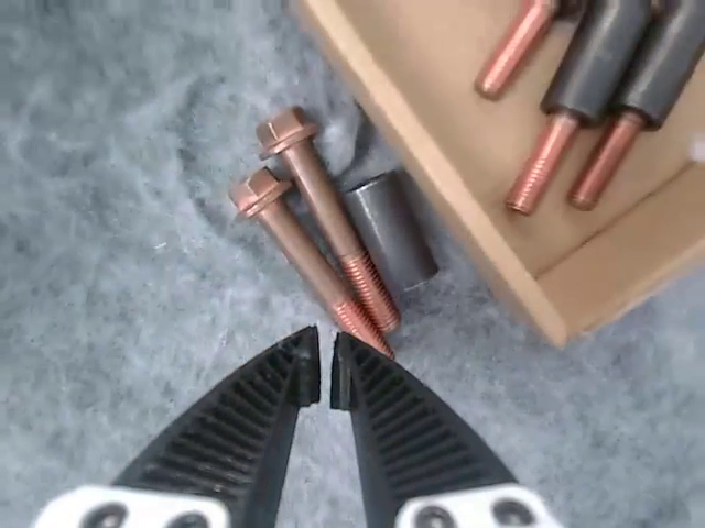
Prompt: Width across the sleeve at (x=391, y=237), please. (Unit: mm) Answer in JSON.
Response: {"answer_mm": 18}

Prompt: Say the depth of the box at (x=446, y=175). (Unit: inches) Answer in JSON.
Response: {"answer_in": 4.7}

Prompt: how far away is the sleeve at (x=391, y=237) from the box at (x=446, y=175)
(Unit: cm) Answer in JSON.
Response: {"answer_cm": 3.6}

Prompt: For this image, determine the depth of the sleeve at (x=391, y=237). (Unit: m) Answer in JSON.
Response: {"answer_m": 0.152}

